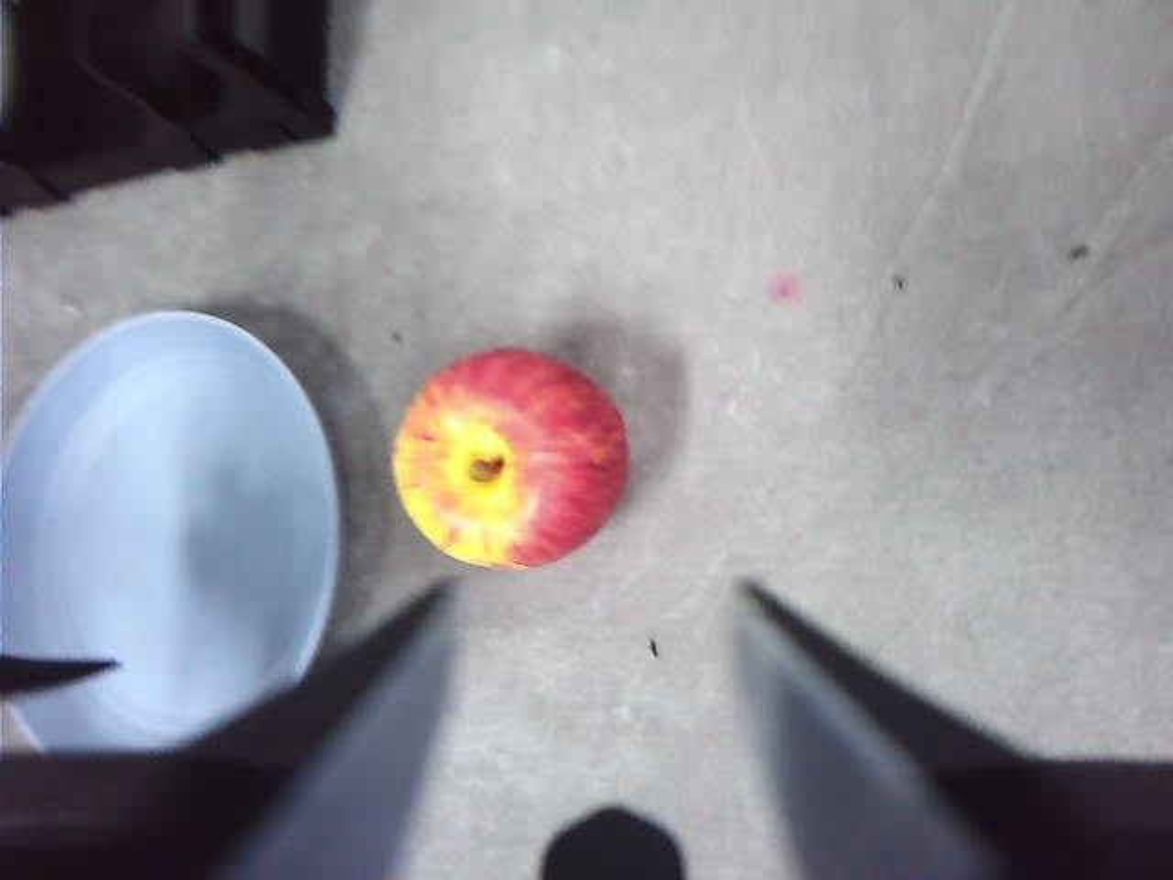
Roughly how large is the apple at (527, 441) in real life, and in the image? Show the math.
Physical size ≈ 7.1 cm
Edges: (429, 539), (589, 380)
Size in the image = √((589 - 429)² + (539 - 380)²) = 226 px
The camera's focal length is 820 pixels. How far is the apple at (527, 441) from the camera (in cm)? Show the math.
Distance = focal length · physical size / size in the image = 820 · 7.1 / 226 = 25.8 cm
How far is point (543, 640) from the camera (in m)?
0.306
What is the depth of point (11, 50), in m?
0.414
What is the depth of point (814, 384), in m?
0.282
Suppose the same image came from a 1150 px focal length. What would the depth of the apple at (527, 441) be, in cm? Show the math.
Distance = focal length · physical size / size in the image = 1150 · 7.1 / 226 = 36.1 cm
